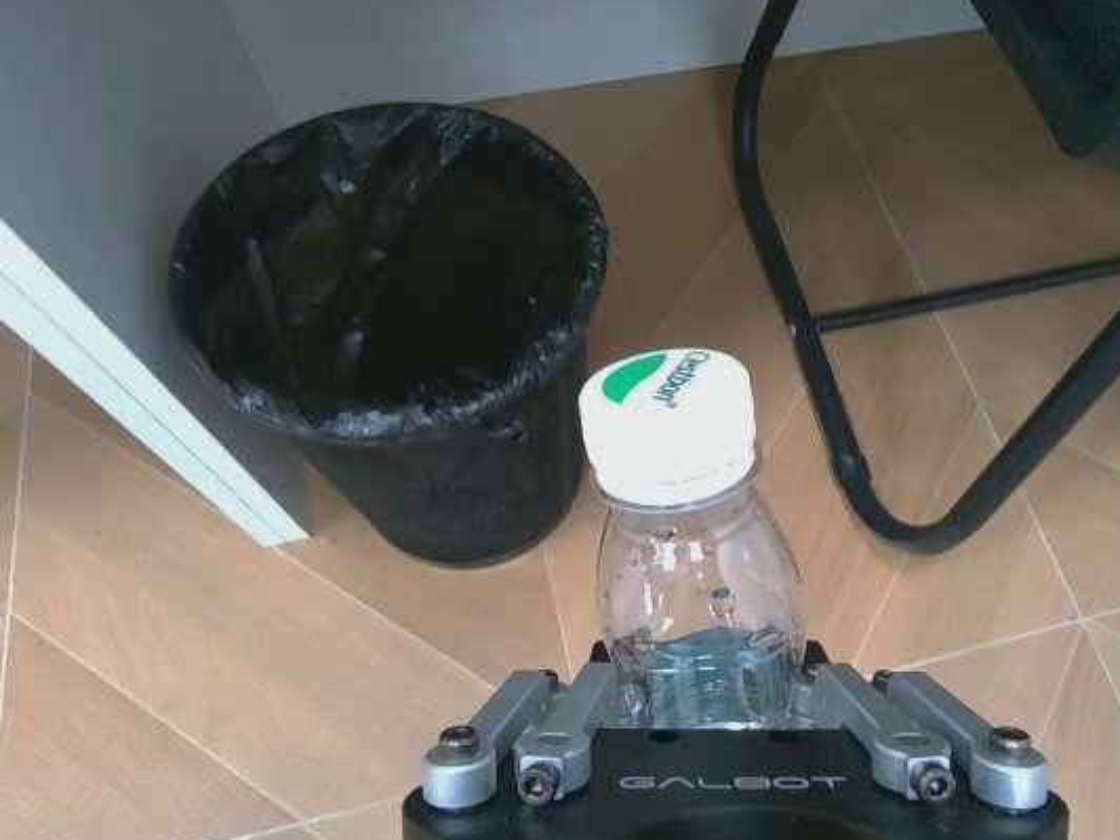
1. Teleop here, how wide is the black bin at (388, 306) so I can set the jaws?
Approx. 0.226 meters
